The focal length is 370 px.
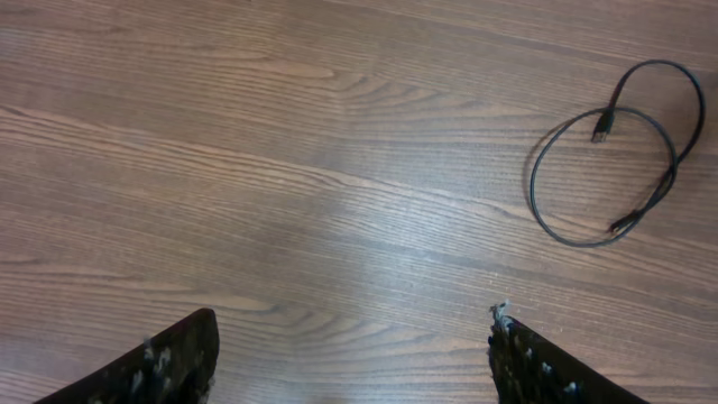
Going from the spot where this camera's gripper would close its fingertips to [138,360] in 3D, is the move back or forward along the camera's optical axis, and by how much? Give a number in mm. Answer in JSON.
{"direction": "back", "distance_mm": 30}

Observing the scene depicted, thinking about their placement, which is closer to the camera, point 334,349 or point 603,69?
point 334,349

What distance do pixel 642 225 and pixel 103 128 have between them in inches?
25.88

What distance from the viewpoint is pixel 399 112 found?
0.443 metres

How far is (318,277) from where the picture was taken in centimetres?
41.8

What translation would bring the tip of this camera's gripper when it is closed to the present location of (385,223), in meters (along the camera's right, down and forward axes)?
(0.030, -0.009, 0.332)

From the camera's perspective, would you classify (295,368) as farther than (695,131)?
No

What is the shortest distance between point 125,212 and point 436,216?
36.3cm

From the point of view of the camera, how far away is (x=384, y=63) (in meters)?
0.449

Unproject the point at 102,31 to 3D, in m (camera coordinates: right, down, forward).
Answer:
(-0.316, -0.209, 0.441)

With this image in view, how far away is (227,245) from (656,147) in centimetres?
53.7

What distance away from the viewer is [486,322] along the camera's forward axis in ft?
1.376

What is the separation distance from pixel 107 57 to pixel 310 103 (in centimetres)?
25.3

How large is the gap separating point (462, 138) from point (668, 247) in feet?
0.923

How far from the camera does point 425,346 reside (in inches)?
16.31

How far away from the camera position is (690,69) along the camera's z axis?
46.4cm

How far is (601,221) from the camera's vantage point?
0.437 metres

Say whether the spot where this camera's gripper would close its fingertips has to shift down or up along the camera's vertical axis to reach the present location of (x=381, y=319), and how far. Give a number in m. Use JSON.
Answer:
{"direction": "down", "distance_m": 0.099}

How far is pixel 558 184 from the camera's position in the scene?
44.0 cm

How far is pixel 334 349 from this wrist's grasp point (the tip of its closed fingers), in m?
0.343

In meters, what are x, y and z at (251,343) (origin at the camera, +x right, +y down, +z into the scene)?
(-0.122, 0.159, 0.408)

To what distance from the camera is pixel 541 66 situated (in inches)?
17.97

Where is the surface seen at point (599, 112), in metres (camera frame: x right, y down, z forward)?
(0.300, -0.113, 0.453)

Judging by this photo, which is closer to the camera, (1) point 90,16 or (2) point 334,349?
(2) point 334,349

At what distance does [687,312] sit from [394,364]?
354 mm
